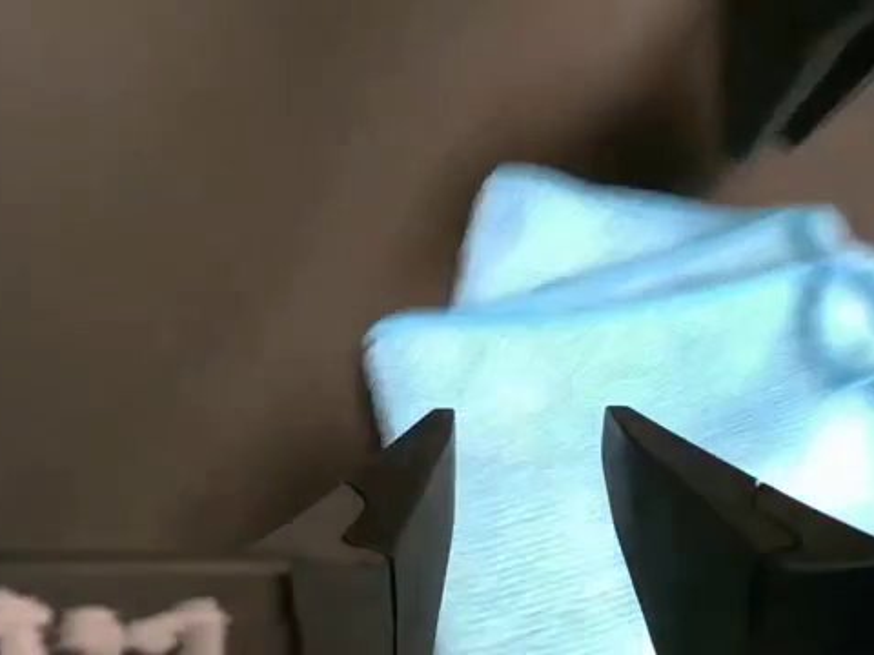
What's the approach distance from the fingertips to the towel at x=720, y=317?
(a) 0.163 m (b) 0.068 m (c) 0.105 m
c
